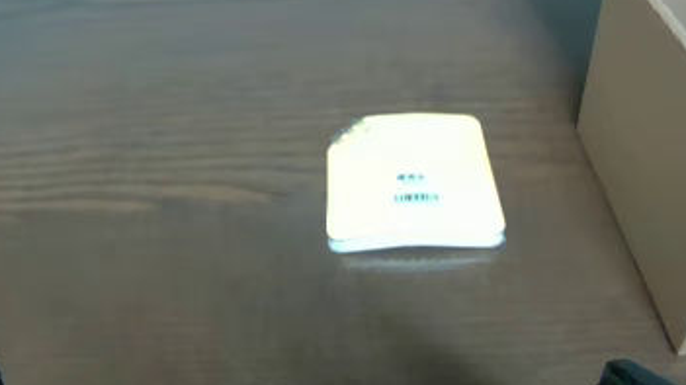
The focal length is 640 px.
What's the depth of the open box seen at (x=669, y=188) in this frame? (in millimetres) 242 millimetres.
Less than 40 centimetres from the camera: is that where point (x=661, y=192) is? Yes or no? Yes.
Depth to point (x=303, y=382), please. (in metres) 0.252 metres.
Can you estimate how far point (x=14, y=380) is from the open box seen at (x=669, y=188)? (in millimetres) 271 millimetres.
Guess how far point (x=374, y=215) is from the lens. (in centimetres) 29.4 centimetres.
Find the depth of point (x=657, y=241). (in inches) 10.1 inches.
